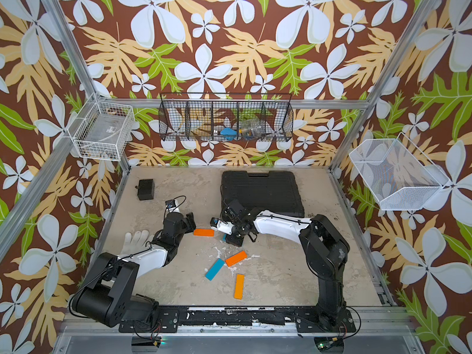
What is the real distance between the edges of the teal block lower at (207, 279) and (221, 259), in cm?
9.2
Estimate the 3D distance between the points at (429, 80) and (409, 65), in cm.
12.6
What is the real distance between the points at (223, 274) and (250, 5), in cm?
95.4
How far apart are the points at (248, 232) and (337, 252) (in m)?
0.27
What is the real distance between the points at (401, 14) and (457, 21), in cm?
16.6
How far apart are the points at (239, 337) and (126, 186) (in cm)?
87.8
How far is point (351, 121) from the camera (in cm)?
104.5
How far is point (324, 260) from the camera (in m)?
0.50
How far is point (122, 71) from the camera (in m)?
0.86
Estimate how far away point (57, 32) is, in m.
0.73
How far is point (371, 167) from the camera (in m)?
0.98
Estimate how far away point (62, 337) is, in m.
0.72
